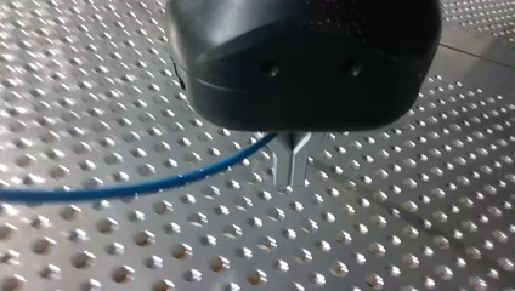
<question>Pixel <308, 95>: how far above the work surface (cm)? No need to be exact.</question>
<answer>12 cm</answer>
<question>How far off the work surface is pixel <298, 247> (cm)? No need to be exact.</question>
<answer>0 cm</answer>
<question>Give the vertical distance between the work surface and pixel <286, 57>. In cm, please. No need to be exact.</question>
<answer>13 cm</answer>
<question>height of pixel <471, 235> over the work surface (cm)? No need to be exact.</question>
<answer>0 cm</answer>
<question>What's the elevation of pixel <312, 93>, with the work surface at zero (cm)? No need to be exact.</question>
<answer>12 cm</answer>
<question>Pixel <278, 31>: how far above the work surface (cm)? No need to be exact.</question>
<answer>14 cm</answer>
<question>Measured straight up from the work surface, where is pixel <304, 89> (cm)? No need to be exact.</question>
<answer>12 cm</answer>
